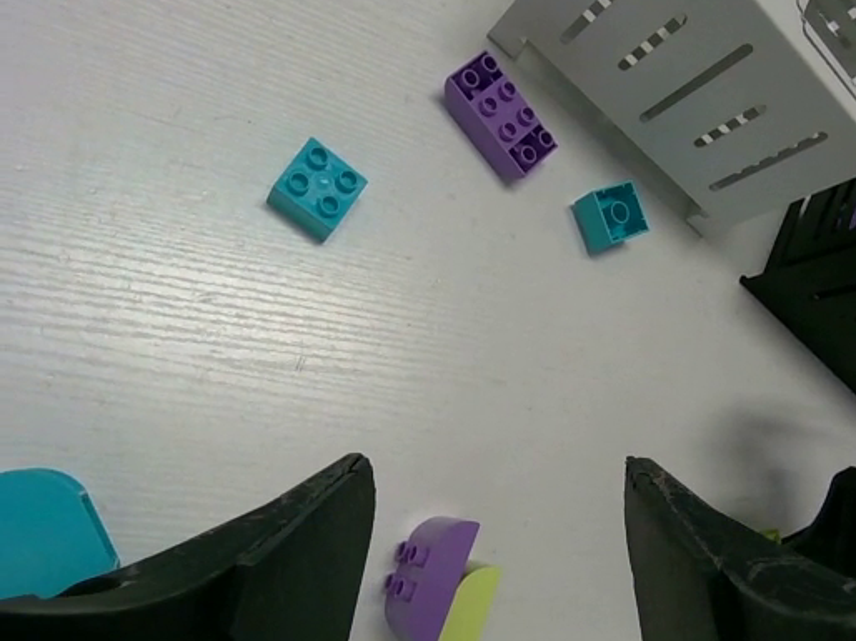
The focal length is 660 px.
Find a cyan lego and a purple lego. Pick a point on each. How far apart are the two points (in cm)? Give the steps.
Cyan lego: pixel (320, 187), depth ≈ 29.6 cm
Purple lego: pixel (483, 99), depth ≈ 33.8 cm
Difference in the image plane ≈ 9.3 cm
Depth difference = 33.8 − 29.6 = 4.2 cm
Distance = √(difference in the image plane² + depth difference²) = √(9.3² + 4.2²) = 10.2 cm
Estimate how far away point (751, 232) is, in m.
0.468
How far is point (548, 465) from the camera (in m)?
0.366
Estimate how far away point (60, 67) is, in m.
0.265
